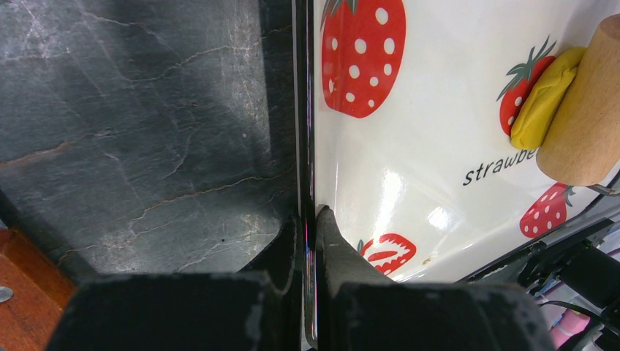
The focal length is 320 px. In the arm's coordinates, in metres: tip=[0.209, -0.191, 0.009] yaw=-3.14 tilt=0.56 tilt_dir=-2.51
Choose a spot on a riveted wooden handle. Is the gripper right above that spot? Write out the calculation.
Riveted wooden handle: at (577, 156)
Spot straight below the gripper: (306, 210)
Error right in the picture ≈ 0.167 m
Error up in the picture ≈ 0.005 m
Picture right, in the arm's axes = (cos(yaw), sin(yaw)) = (cos(-3.14), sin(-3.14)) = (-1.000, -0.002)
Picture up, in the arm's axes = (-sin(yaw), cos(yaw)) = (0.002, -1.000)
Move = error right × picture right + error up × picture up = 0.167 × (-1.000, -0.002) + 0.005 × (0.002, -1.000) = (-0.167, -0.005) m
New position = tip + move = (0.209, -0.191) + (-0.167, -0.005) = (0.042, -0.196) m
Length of the move = √((-0.167)² + (-0.005)²) = 0.167 m
Lined up (within 0.02 m)? 0.167 ≥ 0.02, so no
